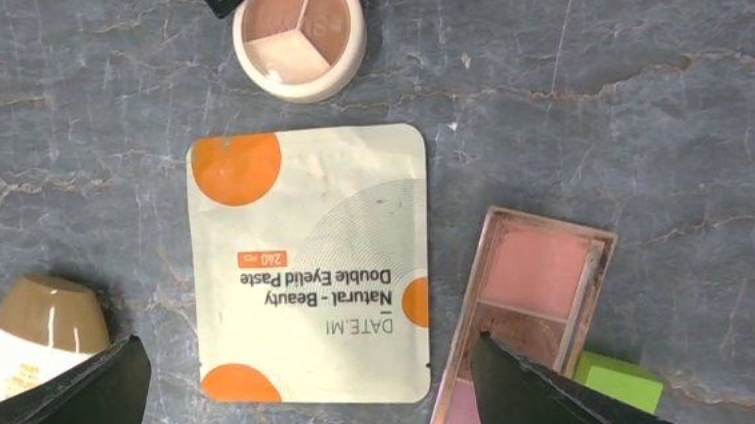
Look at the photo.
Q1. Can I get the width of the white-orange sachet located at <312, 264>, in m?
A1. Roughly 0.10m.

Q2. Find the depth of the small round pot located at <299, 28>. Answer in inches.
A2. That's 8in.

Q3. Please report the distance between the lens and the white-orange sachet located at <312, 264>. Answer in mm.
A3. Around 236mm.

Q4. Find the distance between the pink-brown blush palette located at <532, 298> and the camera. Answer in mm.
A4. 217mm.

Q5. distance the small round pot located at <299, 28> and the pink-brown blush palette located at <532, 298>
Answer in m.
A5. I'd say 0.13m.

